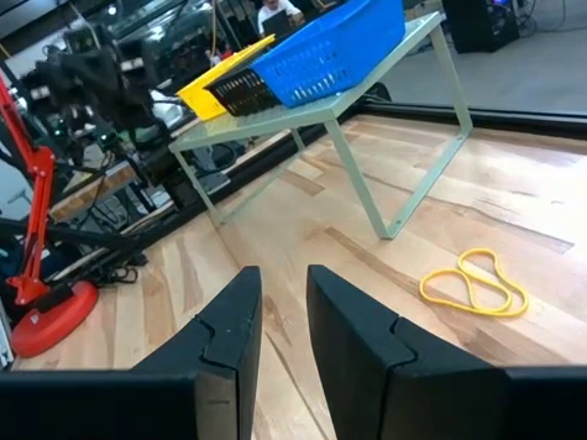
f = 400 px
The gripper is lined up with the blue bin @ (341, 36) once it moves 0.07 meters to the right and 0.09 meters up.
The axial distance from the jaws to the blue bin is 0.34 meters.
